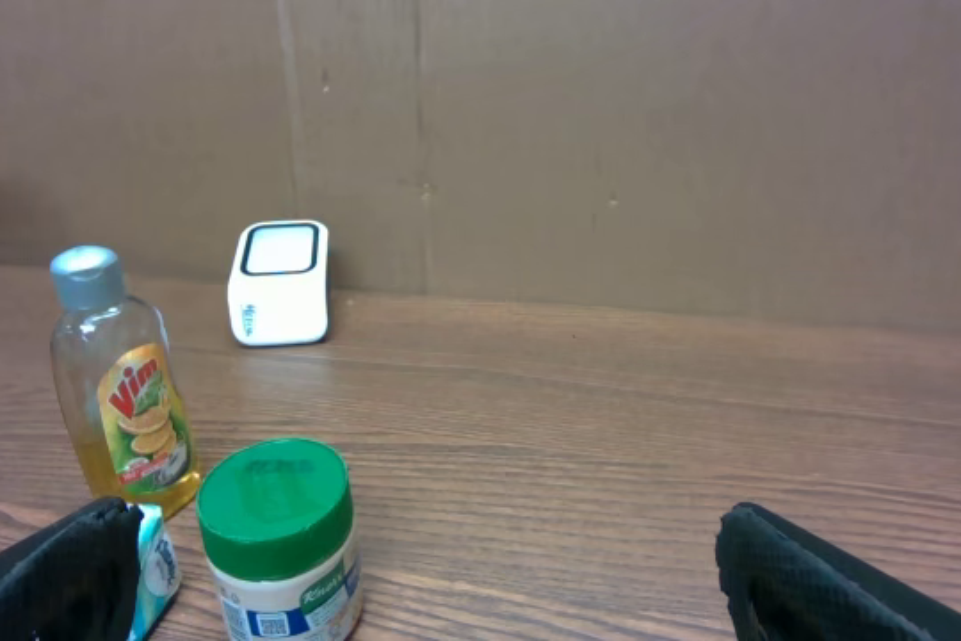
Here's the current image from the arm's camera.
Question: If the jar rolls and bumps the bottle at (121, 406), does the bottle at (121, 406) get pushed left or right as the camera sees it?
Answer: left

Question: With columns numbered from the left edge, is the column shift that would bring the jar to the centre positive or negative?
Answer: positive

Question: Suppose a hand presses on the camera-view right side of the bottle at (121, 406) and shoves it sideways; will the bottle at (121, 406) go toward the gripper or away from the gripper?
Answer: away from the gripper

